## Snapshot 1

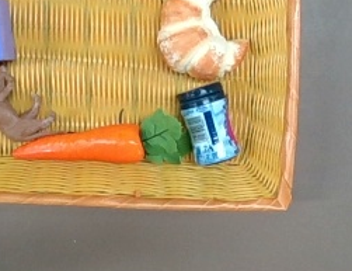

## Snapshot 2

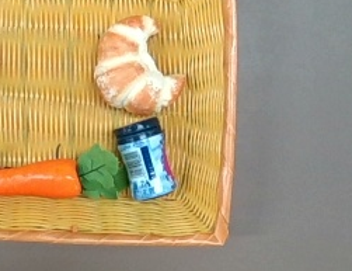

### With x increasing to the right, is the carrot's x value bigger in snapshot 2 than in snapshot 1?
No

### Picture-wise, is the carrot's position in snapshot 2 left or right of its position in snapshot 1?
Left

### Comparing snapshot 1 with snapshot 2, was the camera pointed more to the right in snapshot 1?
No

